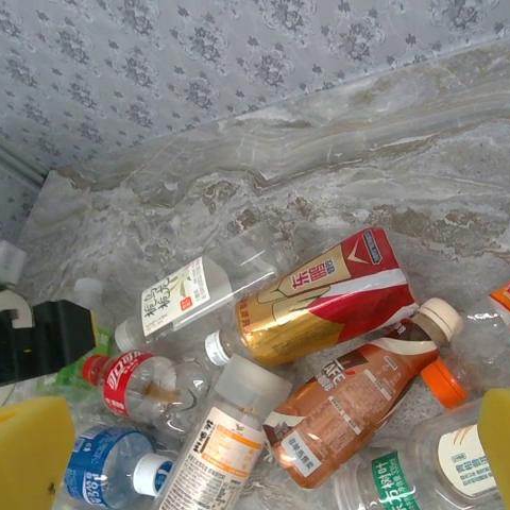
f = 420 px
Input: Which way would a fan aimed from the white cap @ (247, 385) at the brown bottle @ (335, 414) push the air, left or right as seen by the camera?
Output: right
Input: In a horizontally flipped copy of this photo, which side would the white cap @ (247, 385) be on compared with the brown bottle @ (335, 414), left or right?
Output: right
